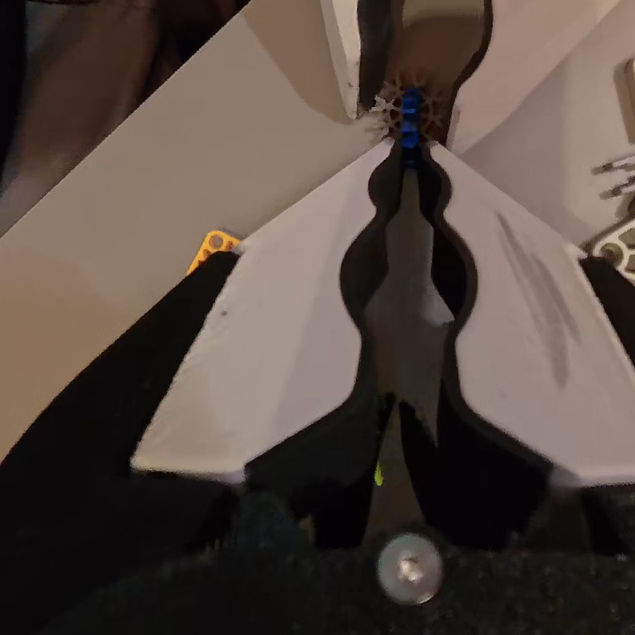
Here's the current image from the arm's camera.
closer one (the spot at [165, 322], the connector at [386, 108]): The spot at [165, 322].
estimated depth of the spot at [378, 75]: 14 cm.
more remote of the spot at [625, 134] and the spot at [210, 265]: The spot at [625, 134].
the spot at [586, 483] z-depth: 6 cm.
